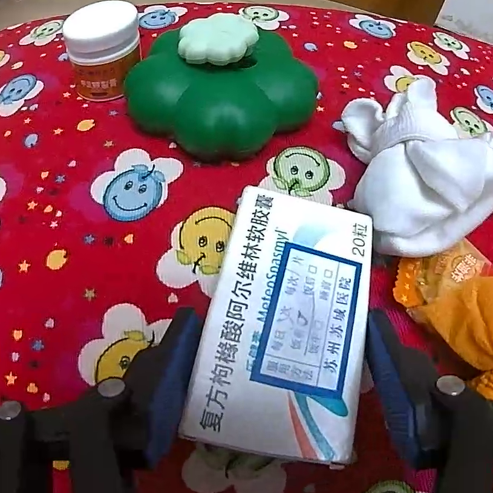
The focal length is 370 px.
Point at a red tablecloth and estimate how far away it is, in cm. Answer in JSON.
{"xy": [21, 244], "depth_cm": 12.3}
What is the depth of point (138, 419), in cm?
6.7
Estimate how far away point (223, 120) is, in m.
0.151
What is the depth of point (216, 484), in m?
0.094
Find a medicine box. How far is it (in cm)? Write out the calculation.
Location: (287, 334)
Edges: (208, 311), (365, 344)
Span in pixels = √((365 − 208)² + (344 − 311)²) = 160 px
True span ≈ 4.7 cm
Depth = focal length × true span ÷ span in pixels = 370 × 4.7 ÷ 160 = 10.9 cm
